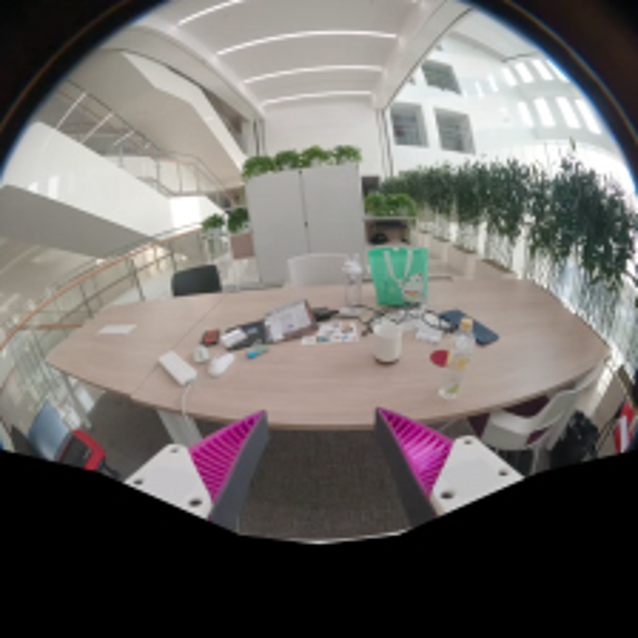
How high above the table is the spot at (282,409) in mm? 0 mm.
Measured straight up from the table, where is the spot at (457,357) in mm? 137 mm.
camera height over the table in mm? 484 mm.
